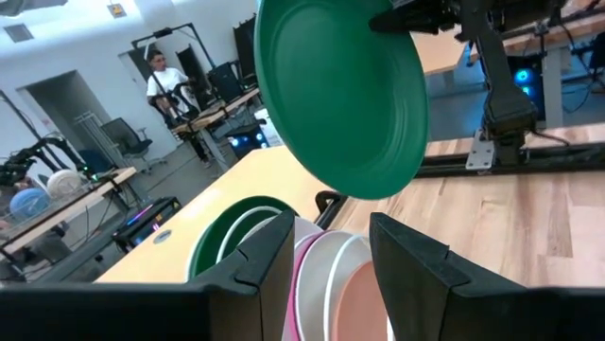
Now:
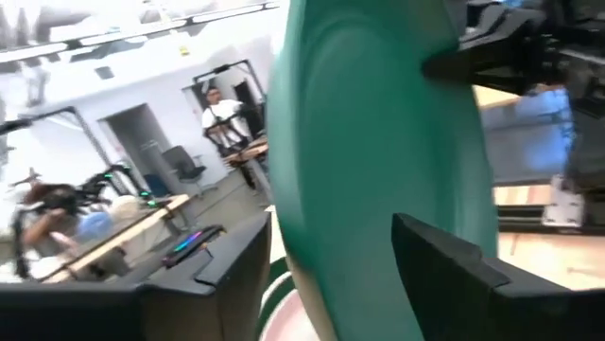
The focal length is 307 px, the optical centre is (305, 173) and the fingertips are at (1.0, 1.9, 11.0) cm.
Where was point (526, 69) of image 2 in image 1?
[434, 16]
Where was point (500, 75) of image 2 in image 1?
[420, 22]
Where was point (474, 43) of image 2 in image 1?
[400, 3]
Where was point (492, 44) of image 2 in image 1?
[411, 3]
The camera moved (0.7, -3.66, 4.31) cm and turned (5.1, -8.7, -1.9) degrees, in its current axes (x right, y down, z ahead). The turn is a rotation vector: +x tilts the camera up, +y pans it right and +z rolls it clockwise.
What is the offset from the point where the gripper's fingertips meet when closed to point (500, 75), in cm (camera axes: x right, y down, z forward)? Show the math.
In image 1: (420, 22)
Lens distortion: small
Without the rotation = (420, 22) rotated by (-5.1, 8.7, 1.9) degrees = (476, 50)
Shift in y = 50 - 75 = -25 px
Pixels from centre = 50 - 173 = -123 px
Depth = (focal length * move down - pixels from centre * move ahead) / shift = (307 * (-3.66) - (-123) * 4.31) / (-25) = (-1123.62 - (-530.13)) / (-25) = -593.49 / (-25) = 23.7 cm
Right of the camera: about 15.3 cm
Down from the camera: about -7.6 cm
Offset = (right, down, depth) - fingertips = (15.3, -7.6, 23.7) - (1.0, 1.9, 11.0) = (14.3, -9.5, 12.7) cm
Between the fingers? no
